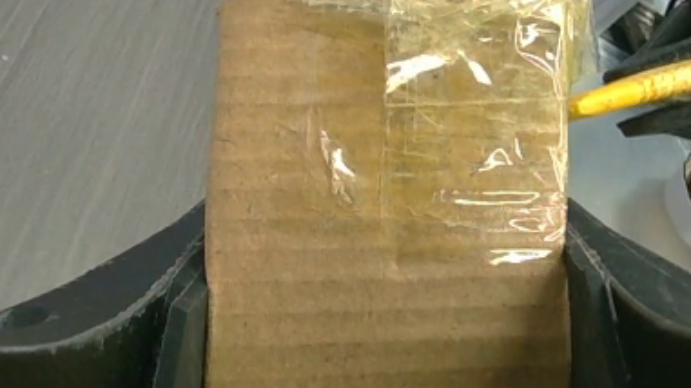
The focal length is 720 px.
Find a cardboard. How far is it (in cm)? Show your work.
Position in the image: (390, 347)
Opposite edges: (207, 251), (559, 251)
Span in the image = 559 − 207 = 352 px
Physical span ≈ 4.7 cm
Distance from the camera = focal length × physical span / span in the image = 720 × 4.7 / 352 = 9.6 cm
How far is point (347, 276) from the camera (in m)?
0.095
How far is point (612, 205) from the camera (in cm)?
77.4
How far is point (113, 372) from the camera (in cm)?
6.6
